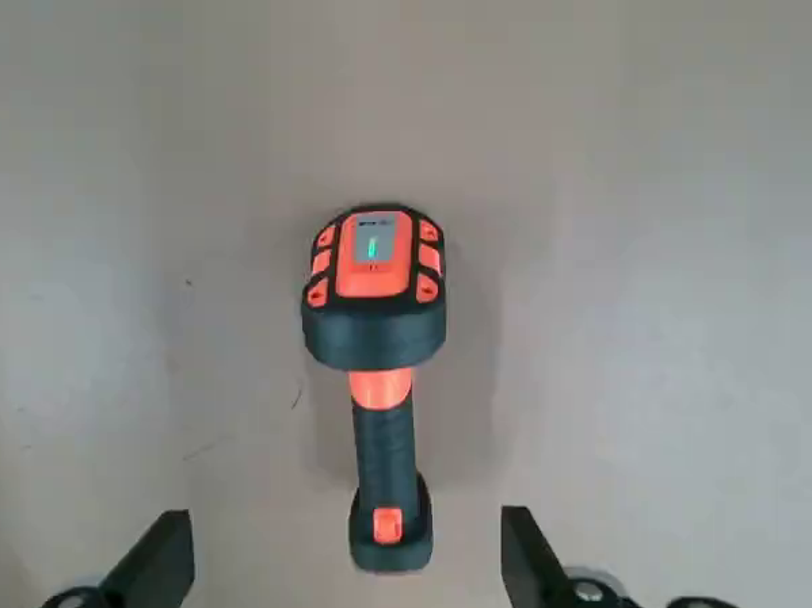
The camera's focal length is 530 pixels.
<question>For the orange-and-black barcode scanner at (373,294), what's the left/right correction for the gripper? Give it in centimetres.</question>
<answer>right: 0.5</answer>
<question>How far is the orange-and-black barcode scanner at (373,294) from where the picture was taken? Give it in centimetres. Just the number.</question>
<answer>23.6</answer>
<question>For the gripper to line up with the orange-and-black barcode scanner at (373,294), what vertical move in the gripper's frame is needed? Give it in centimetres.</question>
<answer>up: 6.0</answer>
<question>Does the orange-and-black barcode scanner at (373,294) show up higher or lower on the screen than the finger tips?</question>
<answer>higher</answer>
